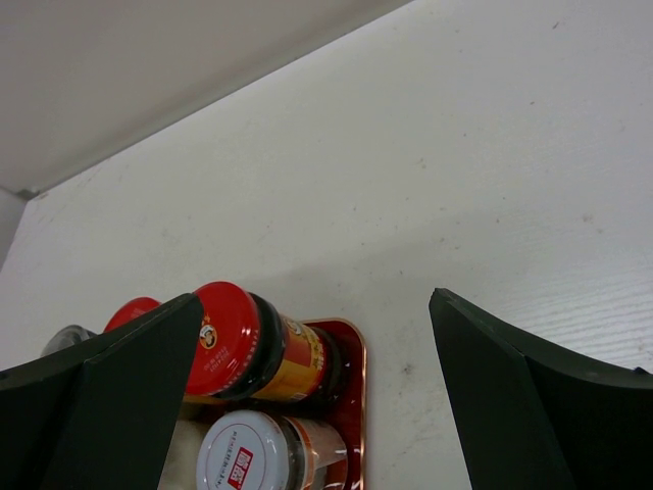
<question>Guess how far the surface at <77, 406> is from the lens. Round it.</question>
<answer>About 3 in from the camera.</answer>
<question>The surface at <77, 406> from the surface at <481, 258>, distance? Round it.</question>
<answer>My estimate is 11 in.</answer>
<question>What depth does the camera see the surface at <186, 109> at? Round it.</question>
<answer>It's about 25 in away.</answer>
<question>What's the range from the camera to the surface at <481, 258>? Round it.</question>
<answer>It's about 12 in away.</answer>
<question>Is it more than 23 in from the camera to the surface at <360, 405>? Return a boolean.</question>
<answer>False</answer>
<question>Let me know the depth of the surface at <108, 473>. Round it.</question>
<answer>It's about 3 in away.</answer>
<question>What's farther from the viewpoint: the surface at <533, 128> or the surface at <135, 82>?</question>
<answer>It's the surface at <135, 82>.</answer>
